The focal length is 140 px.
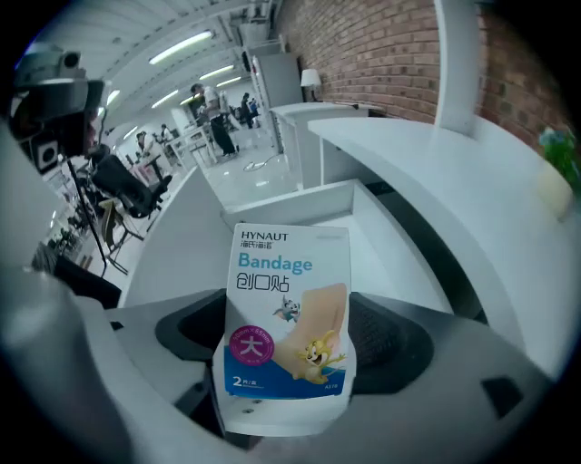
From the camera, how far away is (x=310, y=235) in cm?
8.9

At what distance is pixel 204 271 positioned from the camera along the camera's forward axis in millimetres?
183

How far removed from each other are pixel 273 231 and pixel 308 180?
889 mm

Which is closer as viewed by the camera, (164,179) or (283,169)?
(164,179)

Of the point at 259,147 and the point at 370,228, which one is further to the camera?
the point at 259,147

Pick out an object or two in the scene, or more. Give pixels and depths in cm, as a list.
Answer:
- bandage packet [286,317]: 7.2 cm

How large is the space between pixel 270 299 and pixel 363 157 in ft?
0.41

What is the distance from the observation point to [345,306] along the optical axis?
7.5 centimetres

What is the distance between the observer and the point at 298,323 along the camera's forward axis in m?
0.07

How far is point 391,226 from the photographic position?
7.10 inches

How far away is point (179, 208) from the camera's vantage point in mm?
157

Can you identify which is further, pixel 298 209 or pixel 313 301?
pixel 298 209

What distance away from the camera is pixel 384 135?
0.12m

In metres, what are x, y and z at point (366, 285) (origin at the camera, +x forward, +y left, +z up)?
(0.205, -0.134, -0.098)

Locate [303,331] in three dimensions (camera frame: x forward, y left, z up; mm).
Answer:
(71, -10, -62)

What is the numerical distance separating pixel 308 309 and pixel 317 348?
27mm

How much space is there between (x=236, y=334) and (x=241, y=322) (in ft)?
0.04

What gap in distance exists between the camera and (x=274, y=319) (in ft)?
0.23
